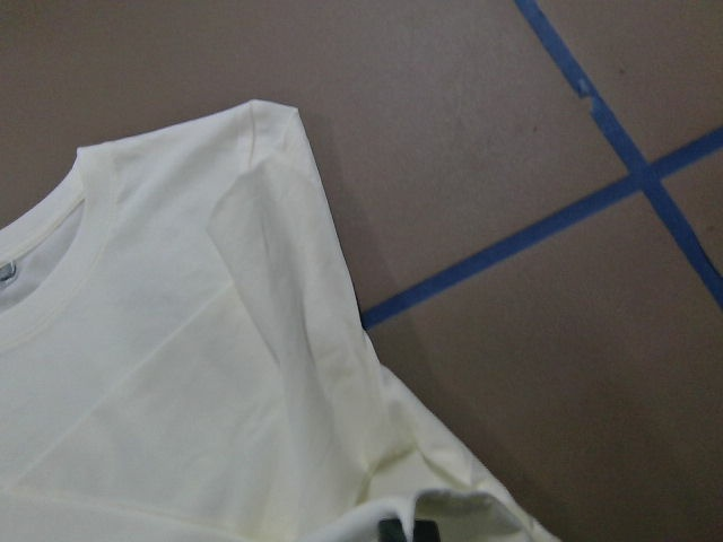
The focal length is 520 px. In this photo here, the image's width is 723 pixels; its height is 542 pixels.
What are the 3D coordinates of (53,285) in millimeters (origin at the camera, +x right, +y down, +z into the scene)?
(-208, 11, 350)

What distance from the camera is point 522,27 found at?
306mm

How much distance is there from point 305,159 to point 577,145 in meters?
0.16

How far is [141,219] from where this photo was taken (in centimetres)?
34.5

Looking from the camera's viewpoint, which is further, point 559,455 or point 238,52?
point 238,52

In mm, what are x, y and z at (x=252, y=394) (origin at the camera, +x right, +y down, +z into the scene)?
(-63, 71, 297)

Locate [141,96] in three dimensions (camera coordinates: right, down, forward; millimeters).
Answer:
(-156, -122, 368)

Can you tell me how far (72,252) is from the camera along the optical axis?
0.35m

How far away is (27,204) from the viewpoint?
14.65 inches

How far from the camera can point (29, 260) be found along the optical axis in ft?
1.18

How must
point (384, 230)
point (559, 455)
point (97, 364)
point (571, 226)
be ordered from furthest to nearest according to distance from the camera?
point (97, 364) > point (384, 230) > point (571, 226) > point (559, 455)

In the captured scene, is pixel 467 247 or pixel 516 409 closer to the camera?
pixel 516 409

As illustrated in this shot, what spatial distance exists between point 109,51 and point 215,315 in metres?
0.23

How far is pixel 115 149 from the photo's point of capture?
1.186ft

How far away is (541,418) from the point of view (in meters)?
0.26

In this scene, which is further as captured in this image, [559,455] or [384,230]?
[384,230]

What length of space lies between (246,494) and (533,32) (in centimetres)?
30.6

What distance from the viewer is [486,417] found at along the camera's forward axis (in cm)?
26.3

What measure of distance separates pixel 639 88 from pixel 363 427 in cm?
23.2

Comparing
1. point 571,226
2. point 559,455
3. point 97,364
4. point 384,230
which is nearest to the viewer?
point 559,455

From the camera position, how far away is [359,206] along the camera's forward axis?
12.08 inches

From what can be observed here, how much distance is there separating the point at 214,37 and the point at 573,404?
32.6cm

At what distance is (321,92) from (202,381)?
0.630 feet
